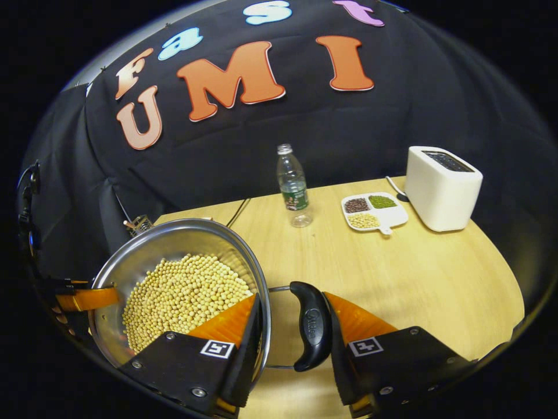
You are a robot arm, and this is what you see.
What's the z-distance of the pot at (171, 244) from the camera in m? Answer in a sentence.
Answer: The depth is 0.224 m.
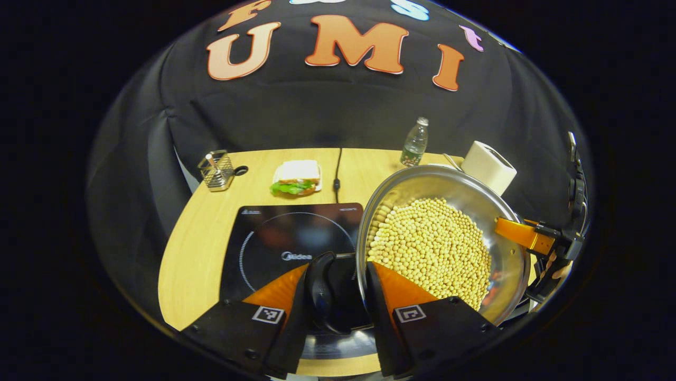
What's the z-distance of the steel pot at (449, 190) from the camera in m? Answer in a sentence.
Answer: The depth is 0.209 m.
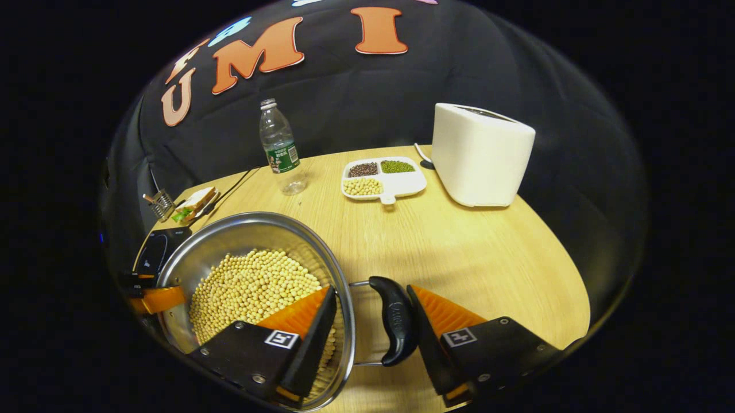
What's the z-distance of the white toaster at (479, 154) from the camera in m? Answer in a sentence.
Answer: The depth is 0.200 m.
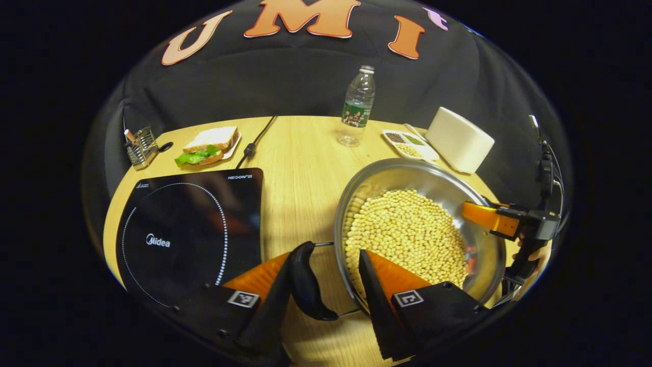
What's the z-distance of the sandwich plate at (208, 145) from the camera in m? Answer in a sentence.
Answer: The depth is 0.245 m.
